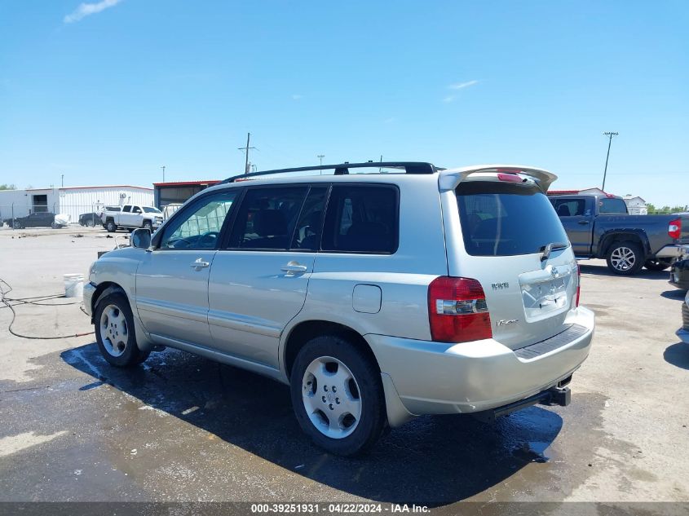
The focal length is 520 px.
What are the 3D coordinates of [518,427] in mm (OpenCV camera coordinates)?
(1357, 1326, 4039)

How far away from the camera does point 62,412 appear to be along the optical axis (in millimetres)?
4270

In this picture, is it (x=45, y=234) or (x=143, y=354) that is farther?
(x=45, y=234)

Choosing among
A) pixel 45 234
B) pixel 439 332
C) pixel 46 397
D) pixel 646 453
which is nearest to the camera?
pixel 439 332

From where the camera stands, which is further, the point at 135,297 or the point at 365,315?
the point at 135,297

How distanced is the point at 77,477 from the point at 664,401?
4.68 m

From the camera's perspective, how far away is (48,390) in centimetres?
473

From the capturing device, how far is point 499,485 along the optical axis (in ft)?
10.4

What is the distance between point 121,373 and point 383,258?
340cm

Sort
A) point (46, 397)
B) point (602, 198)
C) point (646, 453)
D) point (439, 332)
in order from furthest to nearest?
point (602, 198)
point (46, 397)
point (646, 453)
point (439, 332)

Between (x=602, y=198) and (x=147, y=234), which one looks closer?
(x=147, y=234)

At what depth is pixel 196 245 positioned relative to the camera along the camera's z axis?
4562 mm

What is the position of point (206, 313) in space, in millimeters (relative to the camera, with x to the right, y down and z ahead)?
(-1130, 455, 4238)

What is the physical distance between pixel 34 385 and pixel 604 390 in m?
5.36

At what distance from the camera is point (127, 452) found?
11.7 feet

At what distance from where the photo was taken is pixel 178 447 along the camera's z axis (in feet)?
12.0

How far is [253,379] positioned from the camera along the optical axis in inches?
199

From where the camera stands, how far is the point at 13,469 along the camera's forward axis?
3340 mm

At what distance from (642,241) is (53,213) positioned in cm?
4720

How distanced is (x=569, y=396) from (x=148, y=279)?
12.0ft

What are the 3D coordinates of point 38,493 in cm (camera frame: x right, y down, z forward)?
(-181, 139, 305)

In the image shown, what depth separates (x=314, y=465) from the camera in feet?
11.1

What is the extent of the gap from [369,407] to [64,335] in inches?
200
